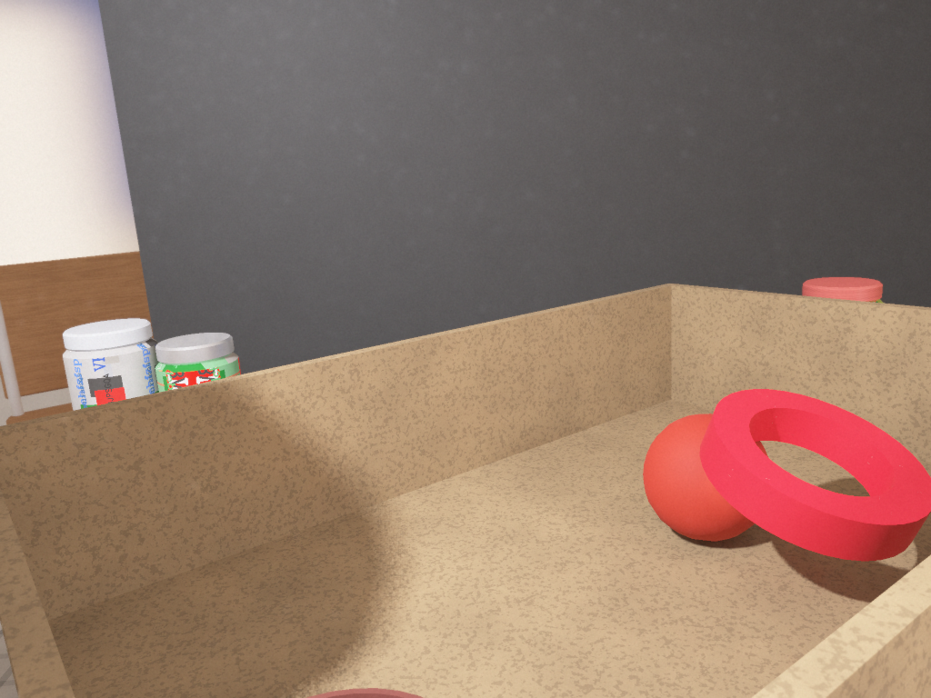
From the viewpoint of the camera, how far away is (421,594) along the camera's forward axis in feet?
1.410

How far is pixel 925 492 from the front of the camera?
38.0cm

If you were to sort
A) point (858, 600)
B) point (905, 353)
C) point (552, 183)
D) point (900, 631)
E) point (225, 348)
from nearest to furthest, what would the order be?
1. point (900, 631)
2. point (858, 600)
3. point (905, 353)
4. point (225, 348)
5. point (552, 183)

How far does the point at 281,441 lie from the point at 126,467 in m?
0.098

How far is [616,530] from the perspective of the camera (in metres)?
0.490

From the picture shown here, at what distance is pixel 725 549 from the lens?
1.501ft

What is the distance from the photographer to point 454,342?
57.6cm

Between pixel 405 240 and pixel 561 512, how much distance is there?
1.586 ft

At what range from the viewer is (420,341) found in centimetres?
55.7

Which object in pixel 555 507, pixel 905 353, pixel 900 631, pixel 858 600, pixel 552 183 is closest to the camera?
pixel 900 631

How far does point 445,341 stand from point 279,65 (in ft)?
1.557

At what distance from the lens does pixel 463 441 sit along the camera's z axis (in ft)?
1.957

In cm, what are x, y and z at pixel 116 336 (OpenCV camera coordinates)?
(-29.4, -1.0, 62.2)

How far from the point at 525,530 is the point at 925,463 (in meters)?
0.318

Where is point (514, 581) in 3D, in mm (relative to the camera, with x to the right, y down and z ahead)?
(29, 138, 438)

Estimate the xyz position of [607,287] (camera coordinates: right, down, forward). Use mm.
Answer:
(181, -78, 940)

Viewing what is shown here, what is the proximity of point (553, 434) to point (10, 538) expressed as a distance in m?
0.458

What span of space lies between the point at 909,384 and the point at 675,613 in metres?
0.305

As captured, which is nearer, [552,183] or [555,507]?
[555,507]

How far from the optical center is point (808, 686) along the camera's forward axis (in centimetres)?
16.9

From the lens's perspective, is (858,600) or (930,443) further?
(930,443)

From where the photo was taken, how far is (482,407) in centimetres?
60.4

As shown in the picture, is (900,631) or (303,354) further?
(303,354)
